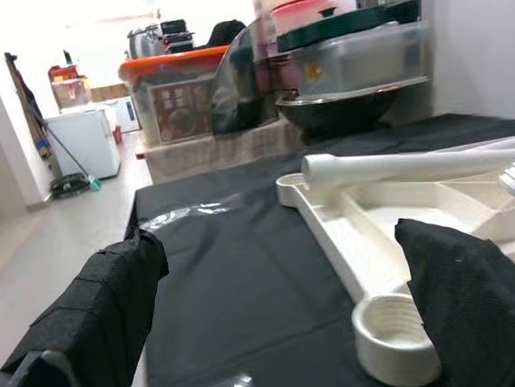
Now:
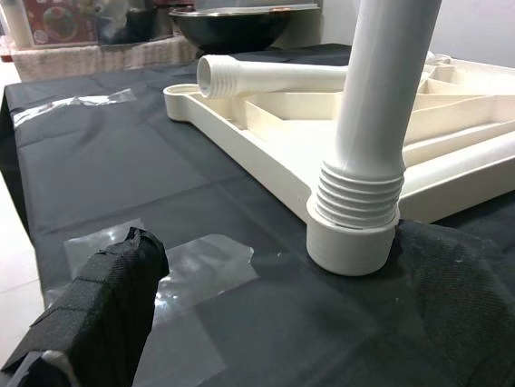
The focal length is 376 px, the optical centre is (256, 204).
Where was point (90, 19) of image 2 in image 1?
[206, 115]
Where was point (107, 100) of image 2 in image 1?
[219, 208]
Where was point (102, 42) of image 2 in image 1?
[217, 132]
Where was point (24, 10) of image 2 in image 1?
[154, 115]
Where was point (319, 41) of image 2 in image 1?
[432, 112]
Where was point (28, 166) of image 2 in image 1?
hidden
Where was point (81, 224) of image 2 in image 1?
[190, 379]
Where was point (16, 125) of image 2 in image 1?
hidden
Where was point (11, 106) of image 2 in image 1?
[139, 215]
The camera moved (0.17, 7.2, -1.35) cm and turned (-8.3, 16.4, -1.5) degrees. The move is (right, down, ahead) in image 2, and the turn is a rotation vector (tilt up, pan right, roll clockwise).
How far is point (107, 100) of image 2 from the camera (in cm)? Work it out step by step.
Same point in image 1: (219, 208)
Lens distortion: small
With the camera's turn undone = (219, 208) rotated by (8.3, -16.4, 1.5) degrees = (103, 149)
Parallax in y = 149 - 100 = 49 px
Pixels from centre = 149 - 204 = -55 px
Depth = (focal length * move down - pixels from centre * move ahead) / parallax = (376 * 7.2 - (-55) * (-1.35)) / 49 = (2707.2 - 74.25) / 49 = 2632.95 / 49 = 53.7 cm
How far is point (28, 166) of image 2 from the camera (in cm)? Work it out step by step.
Same point in image 1: hidden, so can't triangulate
Depth ~ 37.2 cm
